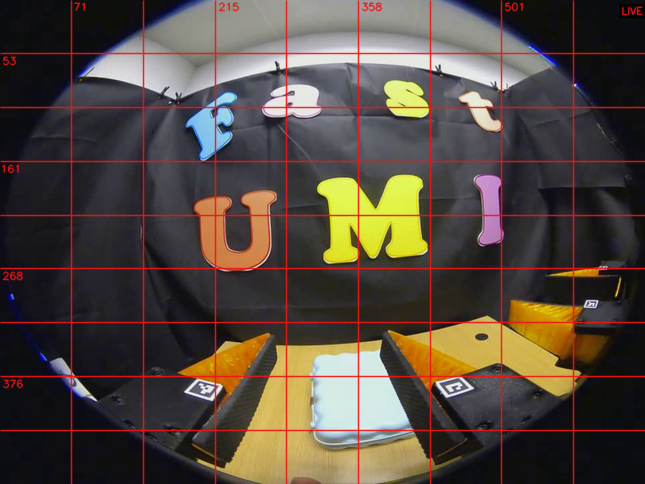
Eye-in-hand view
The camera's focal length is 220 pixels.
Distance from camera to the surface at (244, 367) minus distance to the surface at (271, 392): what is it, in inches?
-12.5 inches.

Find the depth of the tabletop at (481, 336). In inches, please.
21.1 inches from the camera.

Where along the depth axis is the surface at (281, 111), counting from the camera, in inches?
It's 25.2 inches away.

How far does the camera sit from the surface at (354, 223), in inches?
Depth: 25.0 inches.

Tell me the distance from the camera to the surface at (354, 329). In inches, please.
It's 26.0 inches away.

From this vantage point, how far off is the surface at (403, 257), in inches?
Somewhere near 24.8 inches.

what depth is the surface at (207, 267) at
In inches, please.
About 25.9 inches from the camera.

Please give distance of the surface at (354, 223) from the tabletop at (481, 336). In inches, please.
Roughly 26.0 inches in a straight line.

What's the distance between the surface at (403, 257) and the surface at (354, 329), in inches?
12.5 inches

